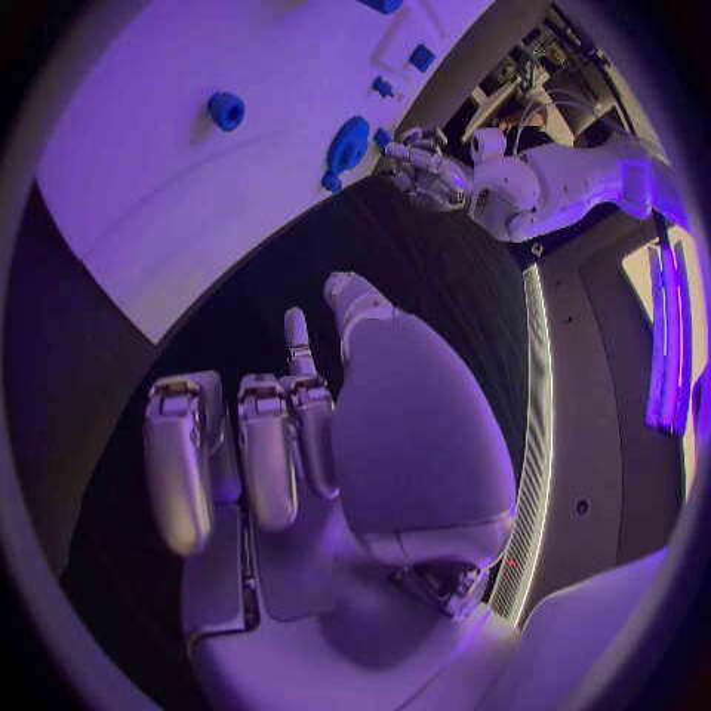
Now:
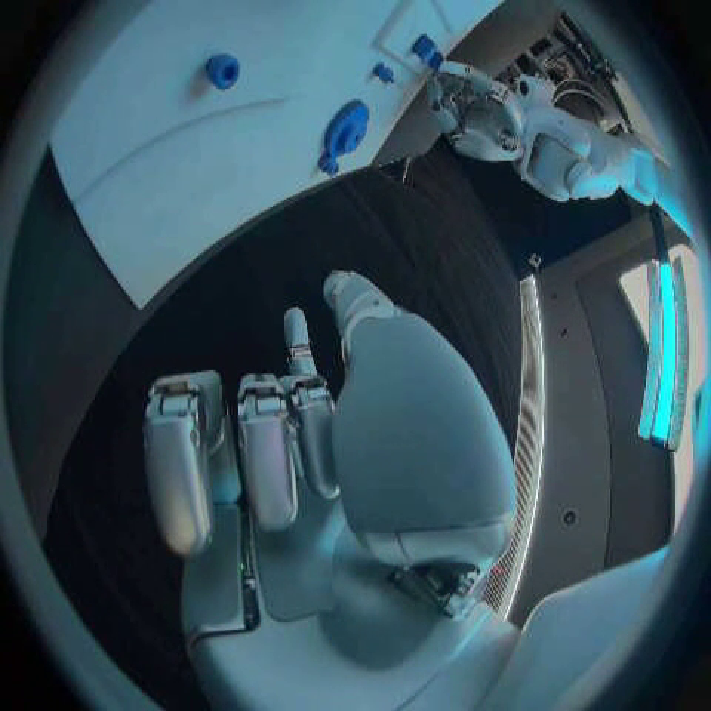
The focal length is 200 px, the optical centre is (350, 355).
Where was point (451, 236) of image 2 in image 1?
[451, 232]
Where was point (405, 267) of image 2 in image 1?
[407, 268]
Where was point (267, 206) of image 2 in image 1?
[274, 229]
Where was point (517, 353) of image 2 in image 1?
[523, 343]
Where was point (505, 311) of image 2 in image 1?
[509, 302]
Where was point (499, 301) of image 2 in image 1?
[503, 292]
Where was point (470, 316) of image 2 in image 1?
[474, 310]
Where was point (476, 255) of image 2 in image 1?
[477, 248]
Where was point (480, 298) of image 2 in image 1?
[483, 291]
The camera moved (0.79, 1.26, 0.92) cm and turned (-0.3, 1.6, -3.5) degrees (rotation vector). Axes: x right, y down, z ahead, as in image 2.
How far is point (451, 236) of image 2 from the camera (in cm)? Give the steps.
Match in image 1: (451, 232)
Lens distortion: too large to triangulate
Estimated depth ~ 115.8 cm
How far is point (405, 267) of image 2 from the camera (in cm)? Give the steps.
Match in image 1: (407, 268)
Lens distortion: too large to triangulate
Estimated depth ~ 84.4 cm
